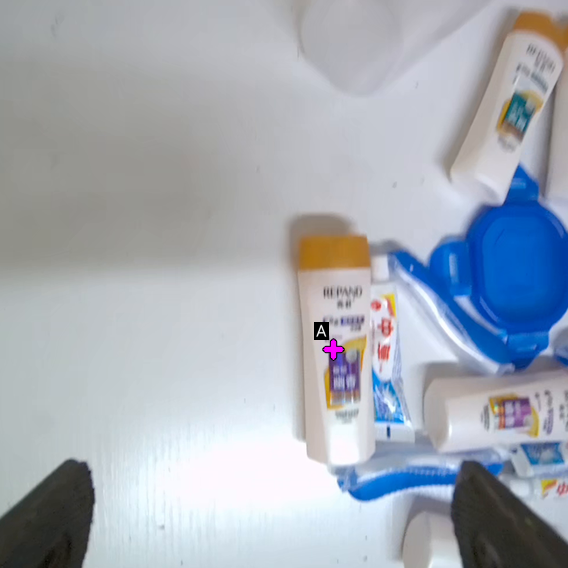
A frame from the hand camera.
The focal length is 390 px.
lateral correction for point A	Right.
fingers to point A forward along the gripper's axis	4 in.
